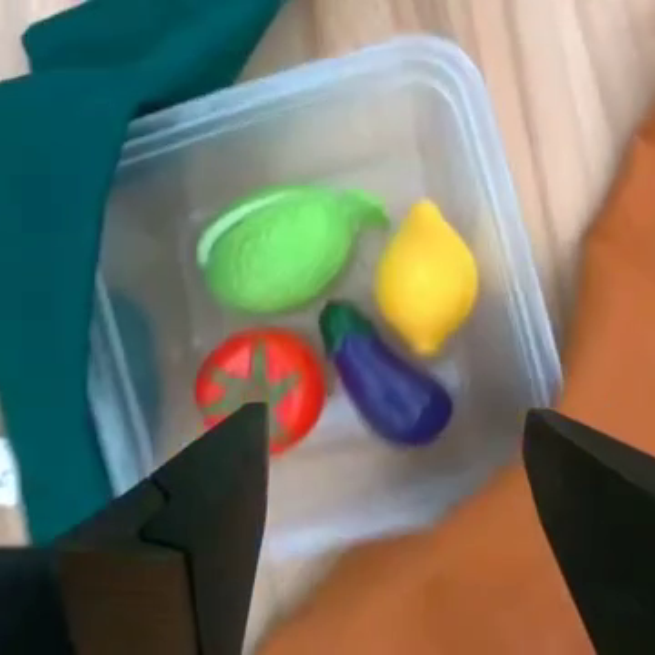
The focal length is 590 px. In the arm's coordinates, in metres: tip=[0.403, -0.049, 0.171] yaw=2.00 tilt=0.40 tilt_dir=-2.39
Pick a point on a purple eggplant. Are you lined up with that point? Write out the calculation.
Purple eggplant: at (390, 386)
Spot straight below the gripper: (406, 385)
Gap right in the image ≈ -0.007 m
Gap up in the image ≈ 0.000 m
Image right, in the arm's axes = (cos(yaw), sin(yaw)) = (cos(2.00), sin(2.00)) = (-0.416, 0.909)
Image up, in the arm's axes = (-sin(yaw), cos(yaw)) = (-0.909, -0.416)
Move = gap right × image right + gap up × image up = -0.007 × (-0.416, 0.909) + 0.000 × (-0.909, -0.416) = (0.003, -0.006) m
Goal = tip + move = (0.403, -0.049) + (0.003, -0.006) = (0.406, -0.055) m
Distance to move = √(0.003² + (-0.006)²) = 0.007 m
Lined up (within 0.02 m)? 0.007 < 0.02, so yes
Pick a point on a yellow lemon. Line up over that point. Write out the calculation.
Yellow lemon: at (426, 277)
Spot straight below the gripper: (406, 385)
Gap right in the image ≈ 0.008 m
Gap up in the image ≈ 0.044 m
Image right, in the arm's axes = (cos(yaw), sin(yaw)) = (cos(2.00), sin(2.00)) = (-0.416, 0.909)
Image up, in the arm's axes = (-sin(yaw), cos(yaw)) = (-0.909, -0.416)
Move = gap right × image right + gap up × image up = 0.008 × (-0.416, 0.909) + 0.044 × (-0.909, -0.416) = (-0.043, -0.011) m
Goal = tip + move = (0.403, -0.049) + (-0.043, -0.011) = (0.360, -0.060) m
Distance to move = √((-0.043)² + (-0.011)²) = 0.044 m
Lined up before moving (within 0.02 m)? 0.044 ≥ 0.02, so no
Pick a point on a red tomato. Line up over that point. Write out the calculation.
Red tomato: at (261, 388)
Spot straight below the gripper: (406, 385)
Gap right in the image ≈ -0.057 m
Gap up in the image ≈ 0.000 m
Image right, in the arm's axes = (cos(yaw), sin(yaw)) = (cos(2.00), sin(2.00)) = (-0.416, 0.909)
Image up, in the arm's axes = (-sin(yaw), cos(yaw)) = (-0.909, -0.416)
Move = gap right × image right + gap up × image up = -0.057 × (-0.416, 0.909) + 0.000 × (-0.909, -0.416) = (0.024, -0.052) m
Goal = tip + move = (0.403, -0.049) + (0.024, -0.052) = (0.427, -0.101) m
Distance to move = √(0.024² + (-0.052)²) = 0.057 m
Lined up before moving (within 0.02 m)? 0.057 ≥ 0.02, so no
